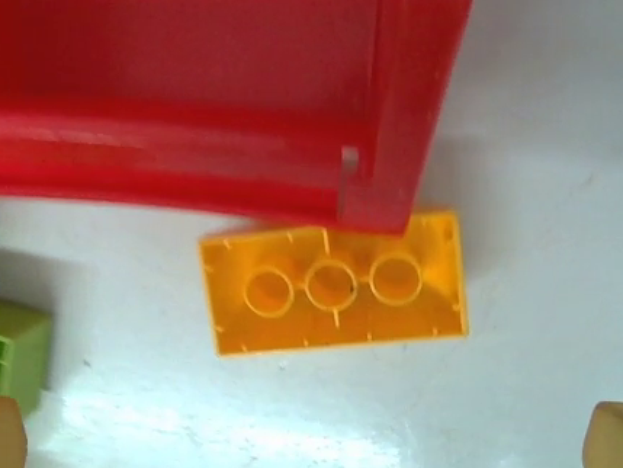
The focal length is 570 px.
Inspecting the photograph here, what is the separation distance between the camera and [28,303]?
17.6 centimetres

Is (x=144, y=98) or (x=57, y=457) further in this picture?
(x=57, y=457)

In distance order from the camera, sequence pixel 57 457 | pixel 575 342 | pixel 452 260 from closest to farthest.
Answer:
pixel 452 260
pixel 575 342
pixel 57 457

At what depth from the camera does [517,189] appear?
0.153 metres

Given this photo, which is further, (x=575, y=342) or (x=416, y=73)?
(x=575, y=342)

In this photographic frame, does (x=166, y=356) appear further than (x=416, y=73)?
Yes

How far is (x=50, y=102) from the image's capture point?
0.122 meters

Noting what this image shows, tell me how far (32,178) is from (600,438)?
126 mm

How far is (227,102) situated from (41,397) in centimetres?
11.3

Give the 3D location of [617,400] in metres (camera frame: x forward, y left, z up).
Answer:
(0.162, -0.086, -0.047)

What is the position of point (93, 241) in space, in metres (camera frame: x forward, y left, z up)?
(0.169, 0.065, -0.002)

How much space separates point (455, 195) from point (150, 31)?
94 millimetres

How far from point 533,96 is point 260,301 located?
0.088 metres

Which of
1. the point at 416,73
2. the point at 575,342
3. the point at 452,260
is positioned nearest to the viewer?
the point at 416,73

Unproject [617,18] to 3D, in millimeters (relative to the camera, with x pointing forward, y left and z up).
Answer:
(142, -77, 54)

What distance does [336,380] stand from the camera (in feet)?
0.557

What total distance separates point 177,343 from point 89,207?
0.049 m

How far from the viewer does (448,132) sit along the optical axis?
0.152 metres

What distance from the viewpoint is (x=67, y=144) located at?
11.9cm

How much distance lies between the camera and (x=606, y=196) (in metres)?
0.151

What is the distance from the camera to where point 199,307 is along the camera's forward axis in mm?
170

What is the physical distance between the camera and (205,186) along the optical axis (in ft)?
0.419

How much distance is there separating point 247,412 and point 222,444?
0.014 m
